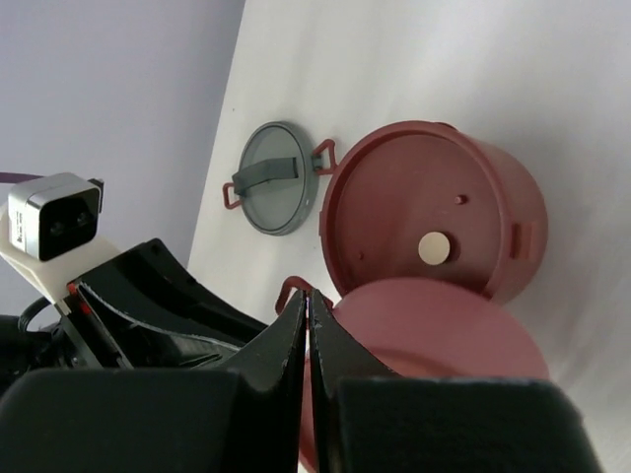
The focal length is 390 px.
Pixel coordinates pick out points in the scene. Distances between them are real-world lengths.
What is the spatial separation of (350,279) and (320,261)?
0.151 meters

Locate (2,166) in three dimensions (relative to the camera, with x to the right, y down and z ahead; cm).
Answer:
(-41.2, -9.7, 50.3)

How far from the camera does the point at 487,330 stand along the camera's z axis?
0.595 ft

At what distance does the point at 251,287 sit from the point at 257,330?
0.320m

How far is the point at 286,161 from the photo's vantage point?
447 mm

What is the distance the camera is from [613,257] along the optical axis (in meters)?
0.255

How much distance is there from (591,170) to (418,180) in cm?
12.1

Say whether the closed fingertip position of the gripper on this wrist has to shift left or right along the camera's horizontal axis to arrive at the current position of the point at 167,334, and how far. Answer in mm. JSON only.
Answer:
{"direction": "left", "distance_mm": 80}

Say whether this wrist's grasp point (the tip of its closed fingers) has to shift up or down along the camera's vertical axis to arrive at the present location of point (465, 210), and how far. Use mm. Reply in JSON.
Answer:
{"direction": "up", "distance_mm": 38}

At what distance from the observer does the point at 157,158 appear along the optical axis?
63.5 centimetres

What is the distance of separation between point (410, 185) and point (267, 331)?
18.9cm

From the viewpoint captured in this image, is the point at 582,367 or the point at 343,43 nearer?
the point at 582,367

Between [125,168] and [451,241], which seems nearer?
[451,241]

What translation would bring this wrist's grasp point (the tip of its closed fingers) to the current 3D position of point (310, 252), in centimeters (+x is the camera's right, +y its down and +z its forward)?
(-0.3, -0.5, 31.4)

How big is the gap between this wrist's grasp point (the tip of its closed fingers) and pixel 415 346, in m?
0.059

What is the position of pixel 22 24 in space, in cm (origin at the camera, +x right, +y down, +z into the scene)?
(-34.6, -25.5, 45.2)

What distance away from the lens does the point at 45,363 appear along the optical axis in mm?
255

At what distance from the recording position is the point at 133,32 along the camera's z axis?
0.529 metres

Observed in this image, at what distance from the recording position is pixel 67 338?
25.0 centimetres

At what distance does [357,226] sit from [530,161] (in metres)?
0.139

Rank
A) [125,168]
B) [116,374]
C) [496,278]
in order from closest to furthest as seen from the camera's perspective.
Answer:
[116,374]
[496,278]
[125,168]

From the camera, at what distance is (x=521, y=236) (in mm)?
214

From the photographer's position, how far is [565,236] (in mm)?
275

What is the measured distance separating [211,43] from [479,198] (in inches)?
21.21

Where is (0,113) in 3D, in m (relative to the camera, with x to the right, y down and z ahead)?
(-0.394, -0.158, 0.478)

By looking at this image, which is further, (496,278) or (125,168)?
(125,168)

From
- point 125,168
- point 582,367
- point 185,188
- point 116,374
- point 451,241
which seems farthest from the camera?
point 185,188
